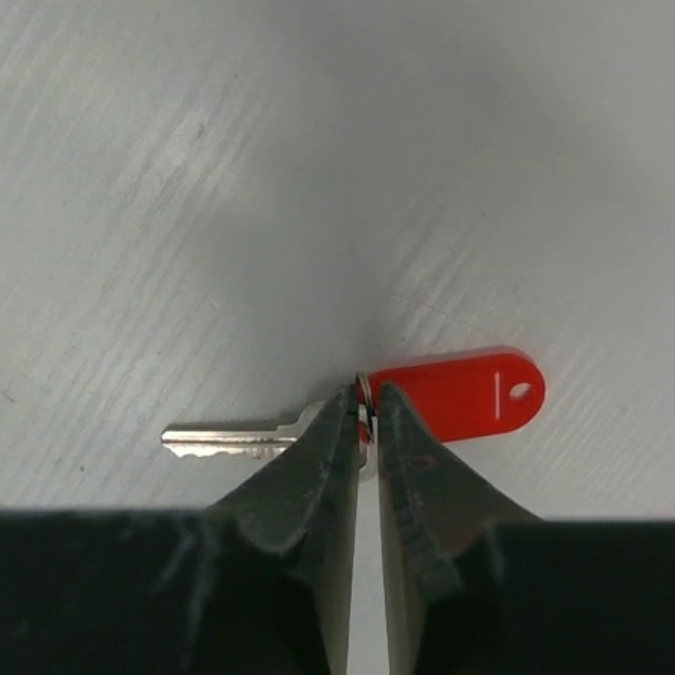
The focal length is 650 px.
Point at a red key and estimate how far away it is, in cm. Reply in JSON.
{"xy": [475, 390], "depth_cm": 16.1}
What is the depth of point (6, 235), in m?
0.14
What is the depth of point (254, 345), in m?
0.15
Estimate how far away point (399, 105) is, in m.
0.14
